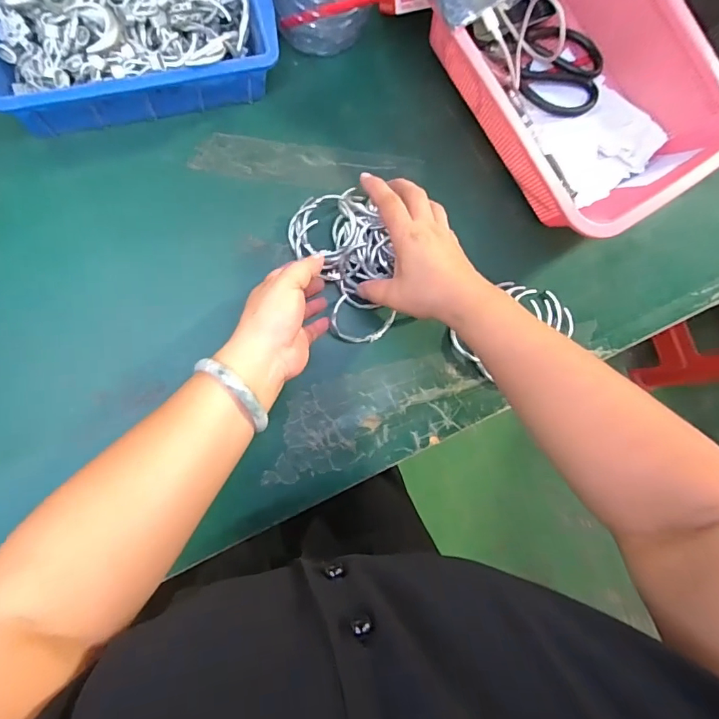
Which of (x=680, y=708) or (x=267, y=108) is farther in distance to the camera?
(x=267, y=108)

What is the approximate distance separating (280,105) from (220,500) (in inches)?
15.29

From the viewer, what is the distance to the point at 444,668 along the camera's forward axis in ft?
0.652

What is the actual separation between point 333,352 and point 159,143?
0.871 ft

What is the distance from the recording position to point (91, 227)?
38.6 cm

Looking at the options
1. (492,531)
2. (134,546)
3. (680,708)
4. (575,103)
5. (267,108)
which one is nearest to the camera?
(680,708)

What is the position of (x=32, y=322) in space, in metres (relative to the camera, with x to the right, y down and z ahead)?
(-0.297, -0.033, 0.383)

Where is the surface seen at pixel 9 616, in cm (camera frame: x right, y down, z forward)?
(-16.7, 12.2, 21.1)

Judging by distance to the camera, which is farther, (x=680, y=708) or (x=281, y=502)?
(x=281, y=502)

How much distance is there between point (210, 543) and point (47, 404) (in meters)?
0.194

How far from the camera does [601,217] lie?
1.468 ft

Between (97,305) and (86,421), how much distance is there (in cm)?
10.7

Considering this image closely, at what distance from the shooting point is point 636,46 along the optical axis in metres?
0.477

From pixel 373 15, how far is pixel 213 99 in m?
0.190

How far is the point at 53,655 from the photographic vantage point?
21.2cm

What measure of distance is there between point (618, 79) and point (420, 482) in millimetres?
966

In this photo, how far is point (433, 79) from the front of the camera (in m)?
0.461

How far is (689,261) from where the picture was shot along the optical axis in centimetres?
54.0

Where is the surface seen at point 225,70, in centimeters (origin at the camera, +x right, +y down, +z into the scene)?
(-11.4, -24.4, 35.7)

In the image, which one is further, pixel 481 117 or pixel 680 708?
pixel 481 117

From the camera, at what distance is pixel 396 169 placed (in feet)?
1.531

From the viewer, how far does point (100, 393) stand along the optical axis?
1.313 feet

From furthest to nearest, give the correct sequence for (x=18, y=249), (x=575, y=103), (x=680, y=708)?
(x=575, y=103)
(x=18, y=249)
(x=680, y=708)
